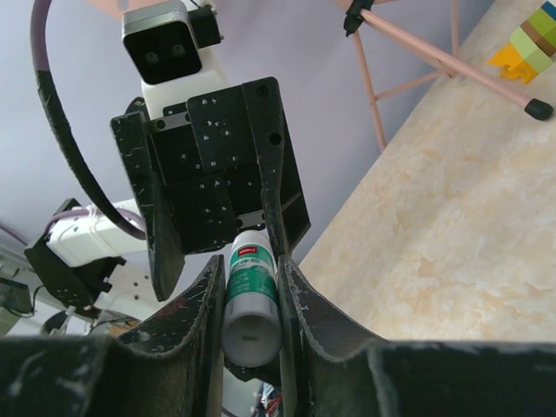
Query: Q: distance between the point at column 188, row 292 and the point at column 357, row 279?
(a) 13 cm
(b) 27 cm
(c) 6 cm
(d) 55 cm
Result: (d) 55 cm
Query: How far into the scene is the point at column 188, row 292, counting from the camera?
(a) 10 cm
(b) 5 cm
Result: (a) 10 cm
Query: Quick one: the point at column 313, row 266 nearer the lens than the point at column 553, row 164?
(a) No
(b) Yes
Result: (a) No
Query: checking depth order, the point at column 357, row 279 or the point at column 26, row 125 nearer the camera?
(a) the point at column 357, row 279
(b) the point at column 26, row 125
Result: (a) the point at column 357, row 279
Query: Please report the distance between the lens and the point at column 20, row 159.
(a) 75 cm
(b) 18 cm
(c) 9 cm
(d) 37 cm
Result: (a) 75 cm
Query: distance from camera to the point at column 495, row 333?
(a) 115 cm
(b) 37 cm
(c) 65 cm
Result: (b) 37 cm
Query: From the point at column 313, row 266, how far is the point at column 20, row 159?
(a) 64 cm
(b) 497 cm
(c) 251 cm
(d) 127 cm
Result: (a) 64 cm
